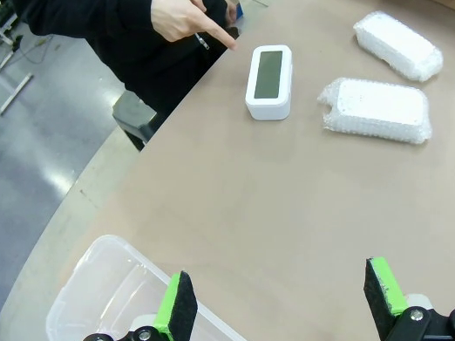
object width the bare white clock: 7cm
the bare white clock depth (from camera): 51cm
